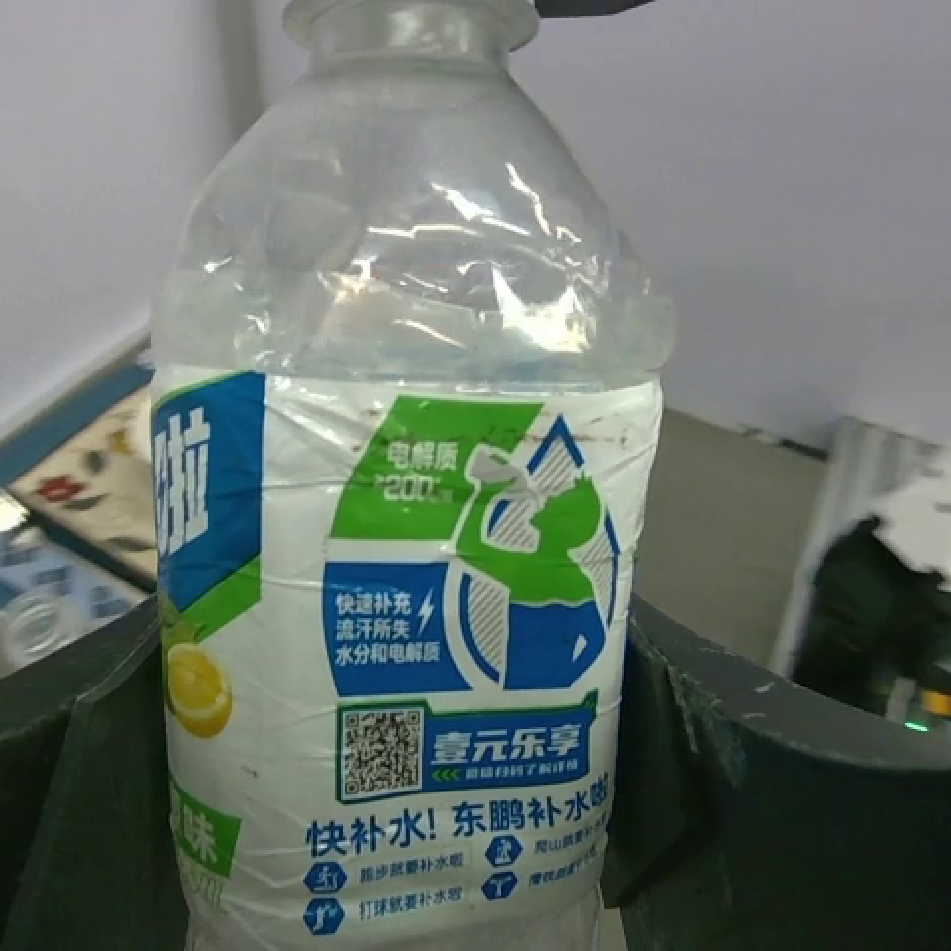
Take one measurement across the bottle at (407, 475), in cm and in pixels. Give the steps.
True span ~ 5.8 cm
Opposite edges: (155, 475), (646, 475)
Span in the image = 646 - 155 = 491 px
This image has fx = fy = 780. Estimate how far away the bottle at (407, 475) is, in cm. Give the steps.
Distance from the camera = focal length * true span / span in the image = 780 * 5.8 / 491 = 9.2 cm
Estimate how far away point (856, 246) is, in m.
0.662
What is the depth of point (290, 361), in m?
0.083
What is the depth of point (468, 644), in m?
0.086
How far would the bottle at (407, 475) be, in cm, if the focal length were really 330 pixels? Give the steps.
Distance from the camera = focal length * true span / span in the image = 330 * 5.8 / 491 = 3.9 cm
